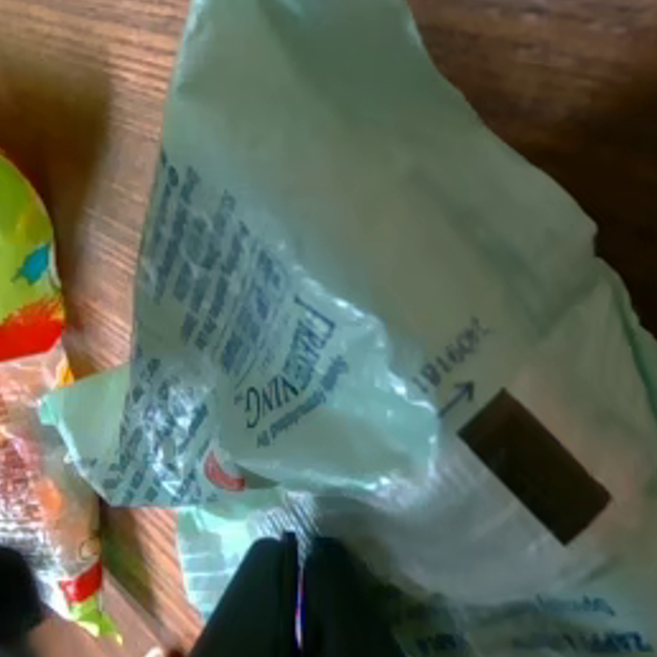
Question: How long is the dark rectangle from one end to the other in millimeters? Leave out the unit.
Answer: 12

